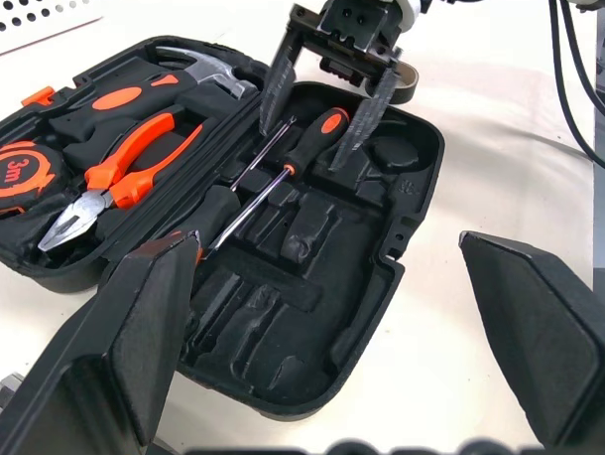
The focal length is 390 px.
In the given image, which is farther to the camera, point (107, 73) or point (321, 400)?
point (107, 73)

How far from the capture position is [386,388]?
0.670ft

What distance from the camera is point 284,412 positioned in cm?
17.7

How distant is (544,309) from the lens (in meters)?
0.07

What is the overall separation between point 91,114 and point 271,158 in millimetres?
132

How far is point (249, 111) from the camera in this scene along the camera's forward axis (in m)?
0.29

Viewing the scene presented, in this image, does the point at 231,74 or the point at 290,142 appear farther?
the point at 231,74

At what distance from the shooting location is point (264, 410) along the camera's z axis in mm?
178

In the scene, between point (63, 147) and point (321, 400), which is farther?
point (63, 147)

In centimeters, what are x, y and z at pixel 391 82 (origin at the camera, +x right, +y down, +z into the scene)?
(6.0, -9.9, 26.7)

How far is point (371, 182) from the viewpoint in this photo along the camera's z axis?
277 mm

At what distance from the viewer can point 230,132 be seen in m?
0.28

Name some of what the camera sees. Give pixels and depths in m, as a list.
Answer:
- screwdriver [297, 156]: 0.276 m

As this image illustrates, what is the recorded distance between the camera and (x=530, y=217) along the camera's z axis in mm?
289

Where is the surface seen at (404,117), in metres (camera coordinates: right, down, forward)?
(0.080, -0.087, 0.310)

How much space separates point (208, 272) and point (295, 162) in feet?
0.33

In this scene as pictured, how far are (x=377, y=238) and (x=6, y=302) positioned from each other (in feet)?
0.71

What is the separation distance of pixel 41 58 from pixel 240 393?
0.38 meters
